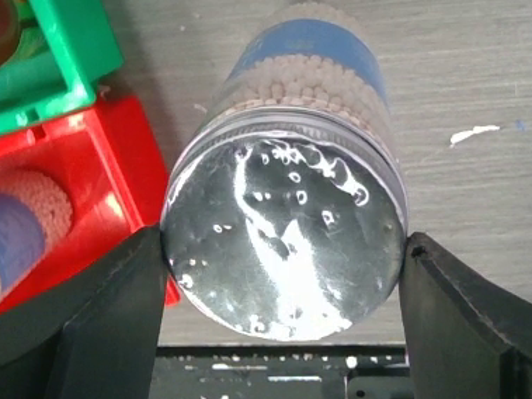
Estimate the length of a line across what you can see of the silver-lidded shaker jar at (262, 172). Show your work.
Real size ≈ 5.1 cm
Endpoints: (171, 172), (400, 172)
Apparent size = 400 - 171 = 229 px
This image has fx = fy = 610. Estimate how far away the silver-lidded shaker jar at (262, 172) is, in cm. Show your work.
Distance = focal length * real size / apparent size = 610 * 5.1 / 229 = 13.6 cm
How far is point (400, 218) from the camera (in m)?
0.134
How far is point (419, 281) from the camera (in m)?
0.118
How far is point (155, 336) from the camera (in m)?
0.129
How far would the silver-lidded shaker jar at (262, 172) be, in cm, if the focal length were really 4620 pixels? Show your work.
Distance = focal length * real size / apparent size = 4620 * 5.1 / 229 = 102.9 cm
